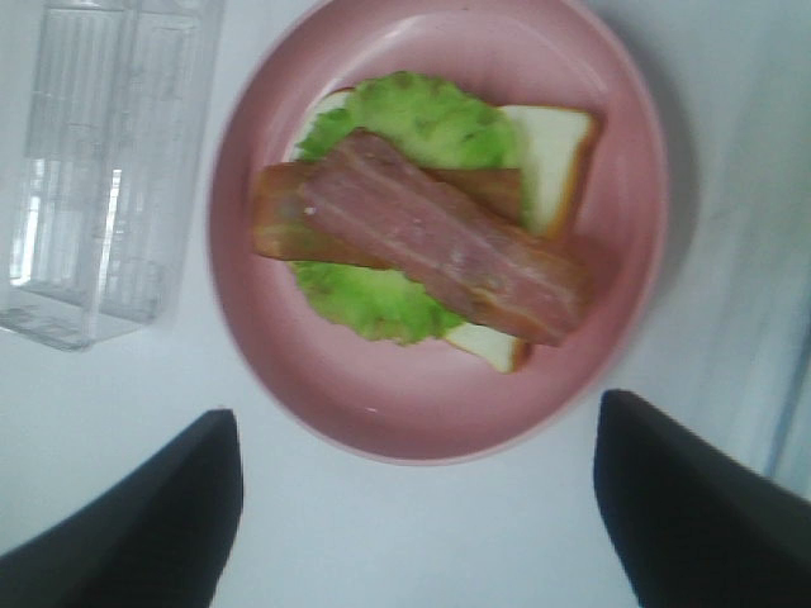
tool tip to the plate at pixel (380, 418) along axis (inches): 6.1
the sandwich approach-axis distance ahead of gripper (inches): 6.0
wrist cam up-down from the gripper axis to the sandwich (inches): up: 0.3
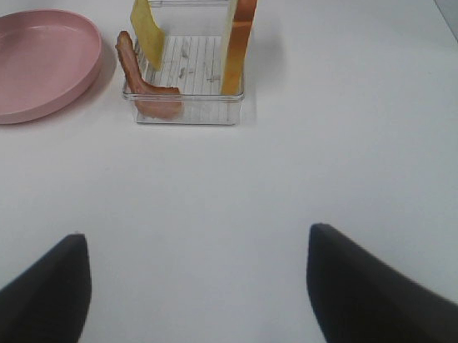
tool tip to the upright bread along axis (inches): 13.5
the bacon approach-axis distance ahead of gripper (inches): 14.4
wrist cam up-down from the gripper axis to the upright bread (inches): up: 1.7
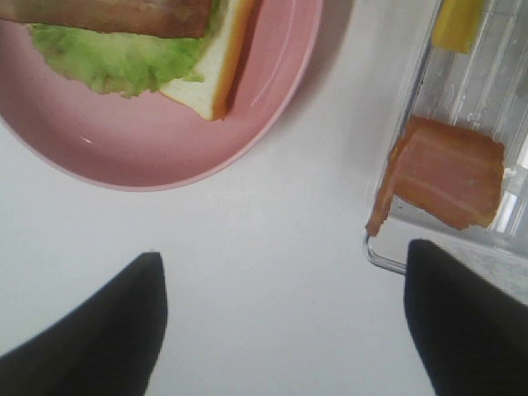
tool tip to the bacon strip along axis (inches): 4.6
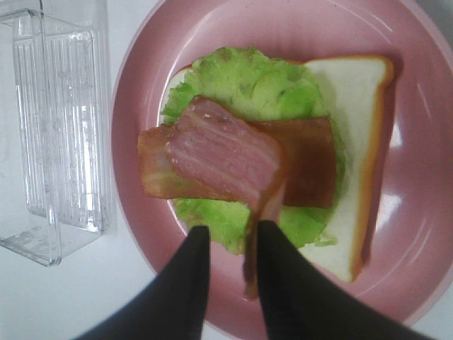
tool tip to the bacon strip at pixel (226, 151) along axis (inches): 3.2
